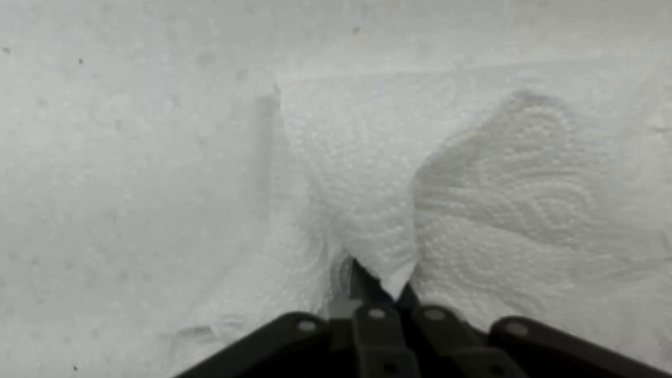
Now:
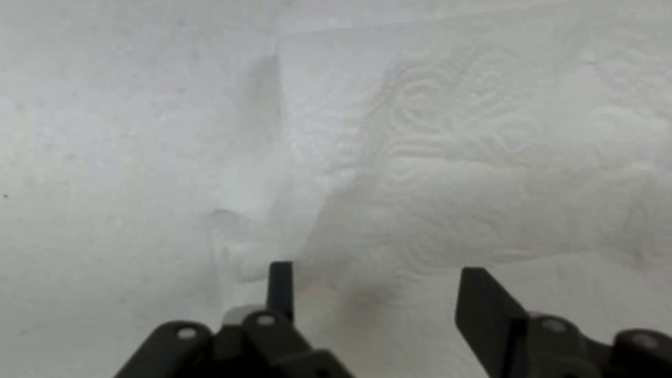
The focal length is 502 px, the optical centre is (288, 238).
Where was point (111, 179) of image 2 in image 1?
hidden
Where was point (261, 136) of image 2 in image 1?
hidden
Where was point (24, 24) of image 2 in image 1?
[154, 196]
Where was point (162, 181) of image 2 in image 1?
out of view
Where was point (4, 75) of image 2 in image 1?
[116, 243]
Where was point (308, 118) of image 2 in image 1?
hidden
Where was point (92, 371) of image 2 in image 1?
out of view
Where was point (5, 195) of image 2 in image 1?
[75, 368]
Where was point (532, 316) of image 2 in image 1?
on the gripper
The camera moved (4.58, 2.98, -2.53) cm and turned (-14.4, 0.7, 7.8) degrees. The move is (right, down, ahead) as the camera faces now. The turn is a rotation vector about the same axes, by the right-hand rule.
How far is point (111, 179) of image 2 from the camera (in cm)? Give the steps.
In image 1: hidden, so can't triangulate
Depth by eye ≈ 21.5 cm
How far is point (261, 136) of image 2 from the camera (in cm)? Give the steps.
In image 1: hidden, so can't triangulate
Depth by eye ≈ 20.5 cm
